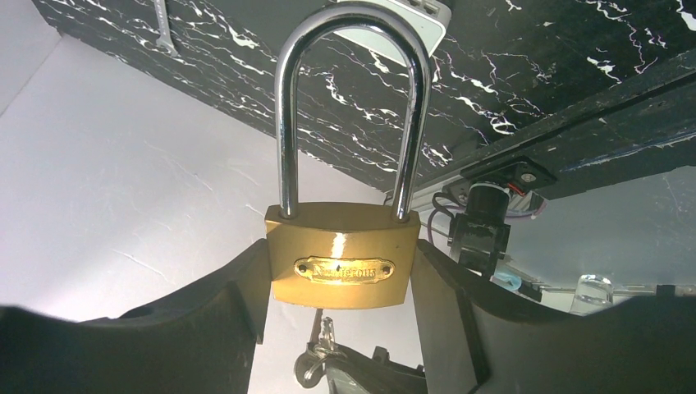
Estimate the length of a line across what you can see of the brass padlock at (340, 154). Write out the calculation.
Physical size ~ 4.6 cm
Edges: (278, 150), (416, 161)
Size in the image = sqrt((416 - 278)**2 + (161 - 150)**2) = 138 px
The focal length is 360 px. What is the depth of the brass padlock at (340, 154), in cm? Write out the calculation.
Depth = focal length * physical size / size in the image = 360 * 4.6 / 138 = 12.0 cm
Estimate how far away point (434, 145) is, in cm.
54.3
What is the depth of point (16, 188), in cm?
61.8
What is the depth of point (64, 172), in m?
0.647
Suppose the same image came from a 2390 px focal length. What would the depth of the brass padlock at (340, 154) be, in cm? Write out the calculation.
Depth = focal length * physical size / size in the image = 2390 * 4.6 / 138 = 79.7 cm
